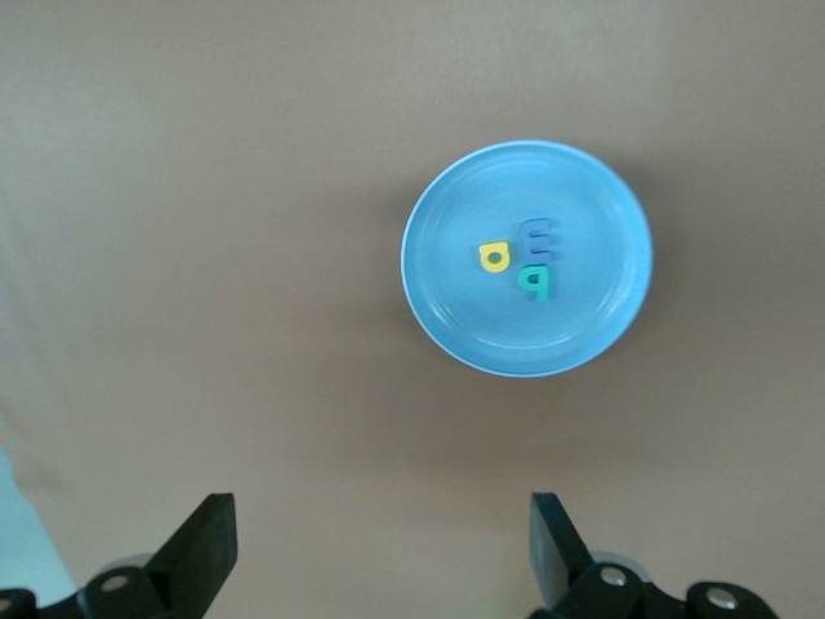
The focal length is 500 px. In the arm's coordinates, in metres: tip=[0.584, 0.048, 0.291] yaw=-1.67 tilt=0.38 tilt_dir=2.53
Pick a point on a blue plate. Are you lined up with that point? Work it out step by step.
Blue plate: at (529, 248)
Where the gripper would land: (469, 252)
Error right in the picture ~ 0.049 m
Error up in the picture ~ 0.006 m
Picture right, in the arm's axes = (cos(yaw), sin(yaw)) = (cos(-1.67), sin(-1.67)) = (-0.099, -0.995)
Picture up, in the arm's axes = (-sin(yaw), cos(yaw)) = (0.995, -0.099)
Move = error right * picture right + error up * picture up = 0.049 * (-0.099, -0.995) + 0.006 * (0.995, -0.099) = (0.001, -0.049) m
Goal = tip + move = (0.584, 0.048) + (0.001, -0.049) = (0.585, -0.001) m
Length of the move = sqrt(0.001**2 + (-0.049)**2) = 0.049 m
Lined up (within 0.02 m)? 0.049 >= 0.02, so no
